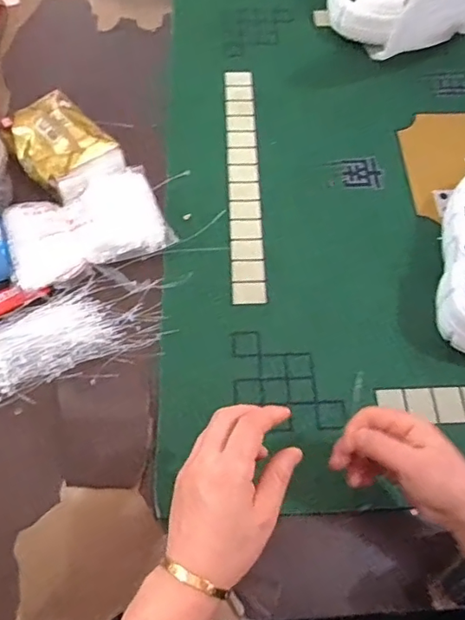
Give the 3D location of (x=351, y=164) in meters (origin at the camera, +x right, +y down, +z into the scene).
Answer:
(0.167, -0.203, 0.731)

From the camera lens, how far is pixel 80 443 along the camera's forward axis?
503 millimetres

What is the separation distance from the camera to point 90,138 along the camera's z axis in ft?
2.164

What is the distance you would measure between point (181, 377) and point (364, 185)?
356 millimetres

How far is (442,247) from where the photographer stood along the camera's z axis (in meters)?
0.626

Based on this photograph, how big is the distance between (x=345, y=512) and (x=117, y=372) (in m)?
0.274

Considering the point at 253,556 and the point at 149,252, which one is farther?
the point at 149,252

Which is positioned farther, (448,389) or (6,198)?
(6,198)

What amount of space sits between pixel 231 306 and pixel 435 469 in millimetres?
295

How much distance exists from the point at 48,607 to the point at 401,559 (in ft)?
1.059

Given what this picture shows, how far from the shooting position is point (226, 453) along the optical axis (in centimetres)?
35.7

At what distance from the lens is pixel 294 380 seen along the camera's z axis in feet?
1.850

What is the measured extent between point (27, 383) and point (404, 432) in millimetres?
382

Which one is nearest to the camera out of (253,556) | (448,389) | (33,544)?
(253,556)

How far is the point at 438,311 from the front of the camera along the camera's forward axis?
576mm

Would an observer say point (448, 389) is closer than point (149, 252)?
Yes

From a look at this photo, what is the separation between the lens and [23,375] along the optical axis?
558 mm

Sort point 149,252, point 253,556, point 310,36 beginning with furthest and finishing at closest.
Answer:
point 310,36, point 149,252, point 253,556

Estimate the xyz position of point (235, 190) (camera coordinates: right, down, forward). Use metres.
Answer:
(0.004, -0.155, 0.691)

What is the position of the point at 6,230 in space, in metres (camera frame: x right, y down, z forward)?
(-0.258, -0.090, 0.615)

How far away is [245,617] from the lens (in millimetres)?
453

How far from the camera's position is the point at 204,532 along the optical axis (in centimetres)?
33.9

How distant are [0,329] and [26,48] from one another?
505mm
